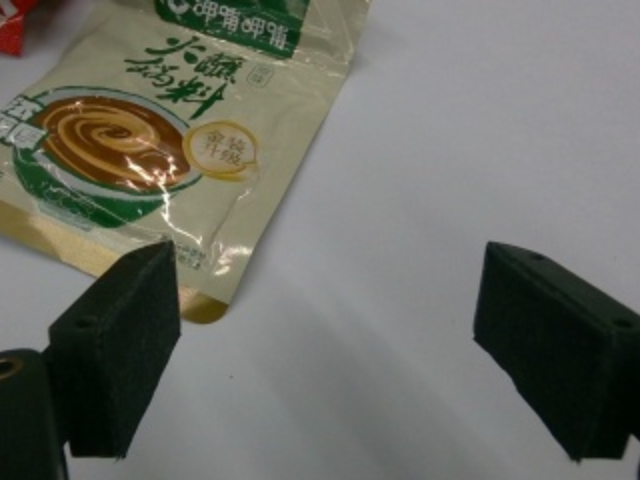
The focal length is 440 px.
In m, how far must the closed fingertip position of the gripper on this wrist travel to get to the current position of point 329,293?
0.036

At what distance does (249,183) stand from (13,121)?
0.088 metres

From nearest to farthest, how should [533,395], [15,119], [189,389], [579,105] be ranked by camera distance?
[533,395] < [189,389] < [15,119] < [579,105]

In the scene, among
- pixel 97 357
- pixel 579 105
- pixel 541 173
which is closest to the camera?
pixel 97 357

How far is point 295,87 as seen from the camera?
7.71 inches

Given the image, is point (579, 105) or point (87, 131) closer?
point (87, 131)

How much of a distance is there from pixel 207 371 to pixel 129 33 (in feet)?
0.527

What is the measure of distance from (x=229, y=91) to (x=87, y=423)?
15.0 centimetres

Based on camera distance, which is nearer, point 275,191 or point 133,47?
point 275,191

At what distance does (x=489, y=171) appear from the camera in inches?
7.31

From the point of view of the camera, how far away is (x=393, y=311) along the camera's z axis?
147mm

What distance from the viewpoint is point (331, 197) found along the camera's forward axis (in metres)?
0.169

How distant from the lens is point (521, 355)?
86 mm

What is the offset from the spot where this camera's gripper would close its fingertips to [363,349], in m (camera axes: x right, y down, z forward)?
(0.012, 0.028, 0.026)

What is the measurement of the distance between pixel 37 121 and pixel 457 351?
0.166 meters

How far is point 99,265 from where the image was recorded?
13.9 cm

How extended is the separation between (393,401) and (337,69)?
0.150 metres

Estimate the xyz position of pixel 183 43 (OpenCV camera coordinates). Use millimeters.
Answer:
(-64, -92, 198)

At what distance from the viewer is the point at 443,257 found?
0.160 meters

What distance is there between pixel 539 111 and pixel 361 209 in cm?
10.8

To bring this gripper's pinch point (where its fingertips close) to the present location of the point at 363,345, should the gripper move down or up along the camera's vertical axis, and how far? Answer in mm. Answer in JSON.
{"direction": "down", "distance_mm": 27}

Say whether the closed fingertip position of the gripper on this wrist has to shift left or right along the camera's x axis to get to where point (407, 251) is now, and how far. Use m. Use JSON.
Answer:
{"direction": "right", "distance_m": 0.030}

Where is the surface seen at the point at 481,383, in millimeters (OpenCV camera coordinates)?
(50, 44, 138)

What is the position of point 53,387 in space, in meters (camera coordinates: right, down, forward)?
(-0.038, 0.021, 0.060)

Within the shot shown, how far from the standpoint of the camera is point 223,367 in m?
0.130

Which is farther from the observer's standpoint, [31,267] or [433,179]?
[433,179]

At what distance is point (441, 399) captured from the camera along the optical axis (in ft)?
0.438
